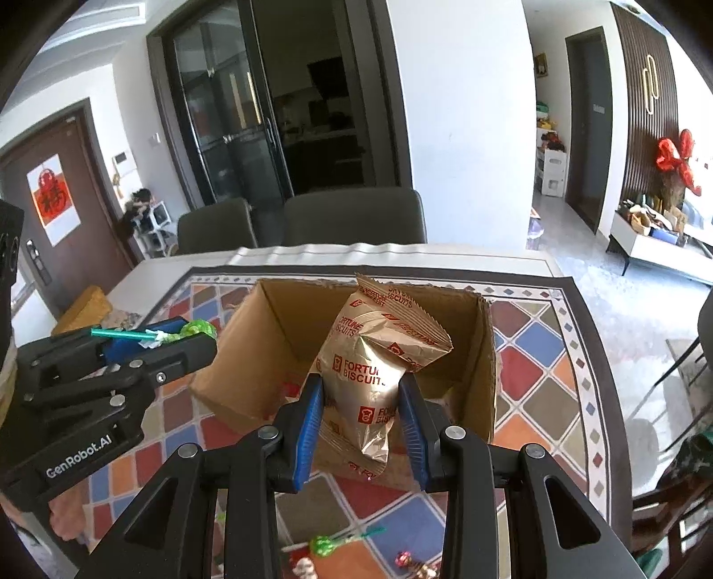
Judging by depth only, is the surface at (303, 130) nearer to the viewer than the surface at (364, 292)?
No
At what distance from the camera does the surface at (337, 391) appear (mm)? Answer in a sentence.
The camera is separated from the surface at (337, 391) by 111 millimetres.
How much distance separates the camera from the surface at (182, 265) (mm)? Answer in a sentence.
The camera sees the surface at (182, 265) at a depth of 753 millimetres.
